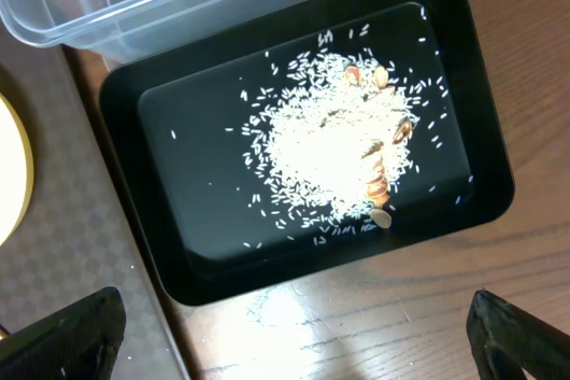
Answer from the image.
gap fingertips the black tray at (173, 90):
25 centimetres.
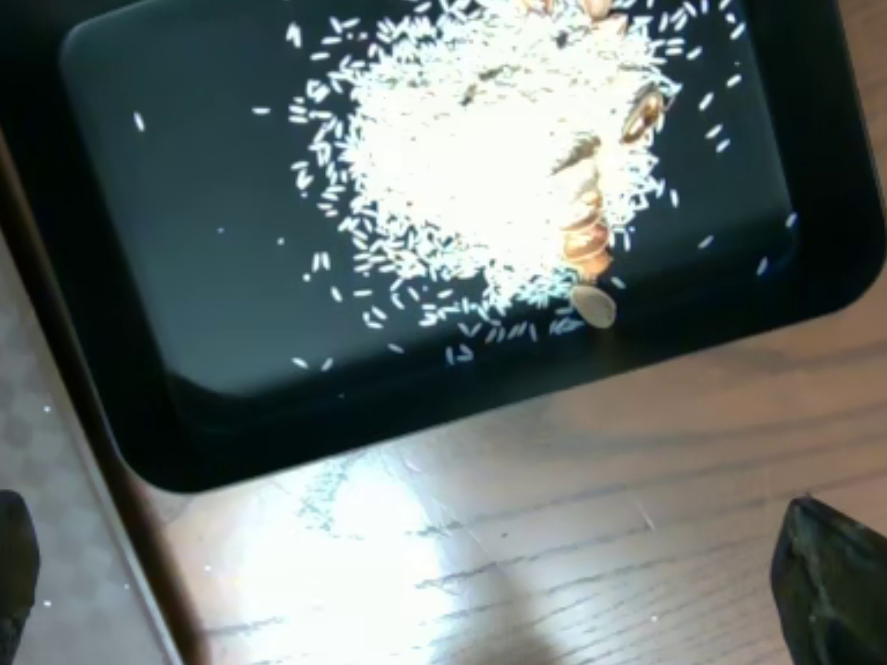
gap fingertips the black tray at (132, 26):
25 centimetres.
